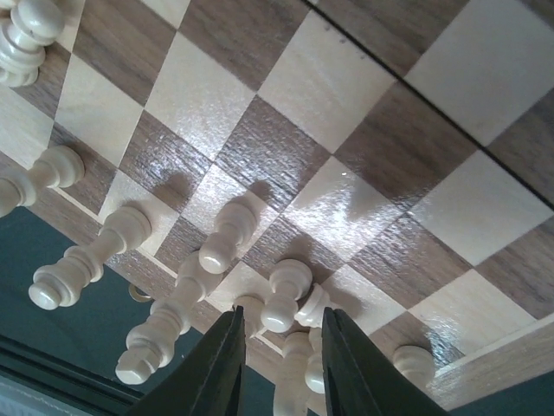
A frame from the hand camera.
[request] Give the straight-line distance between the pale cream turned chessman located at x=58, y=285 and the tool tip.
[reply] 72 mm
